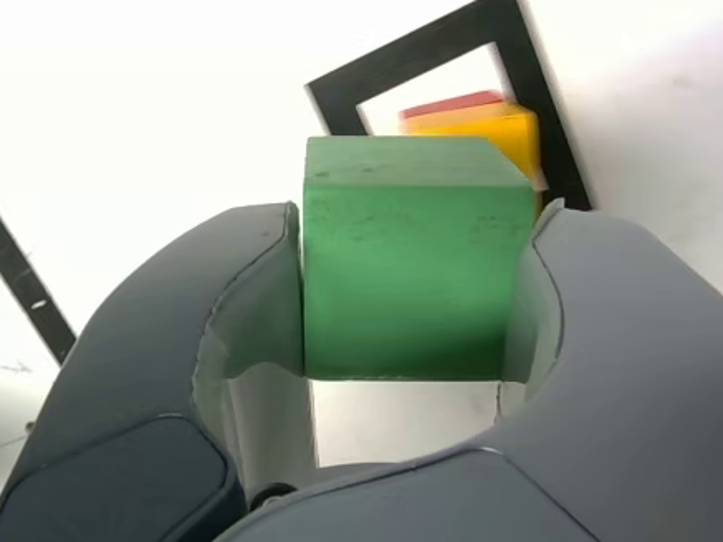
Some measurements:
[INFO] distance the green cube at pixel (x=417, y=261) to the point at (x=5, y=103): 27.3 cm
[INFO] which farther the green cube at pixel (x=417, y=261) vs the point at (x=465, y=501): the green cube at pixel (x=417, y=261)
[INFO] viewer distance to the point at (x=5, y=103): 29.6 cm
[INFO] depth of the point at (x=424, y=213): 10.7 cm
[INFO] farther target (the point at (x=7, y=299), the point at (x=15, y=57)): the point at (x=7, y=299)
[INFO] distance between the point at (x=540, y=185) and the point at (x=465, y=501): 25.8 cm
